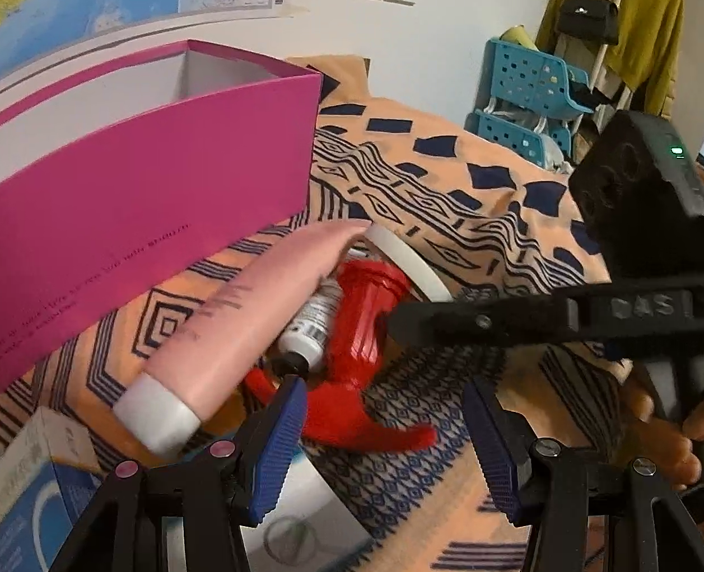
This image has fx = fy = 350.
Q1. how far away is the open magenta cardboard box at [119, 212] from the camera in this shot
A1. About 14.4 cm

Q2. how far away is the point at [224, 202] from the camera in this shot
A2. About 19.5 cm

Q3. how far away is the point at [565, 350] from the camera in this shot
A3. About 18.0 cm

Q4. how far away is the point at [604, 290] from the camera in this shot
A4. About 8.0 cm

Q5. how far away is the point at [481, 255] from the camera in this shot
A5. About 22.6 cm

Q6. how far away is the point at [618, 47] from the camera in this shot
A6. About 62.3 cm

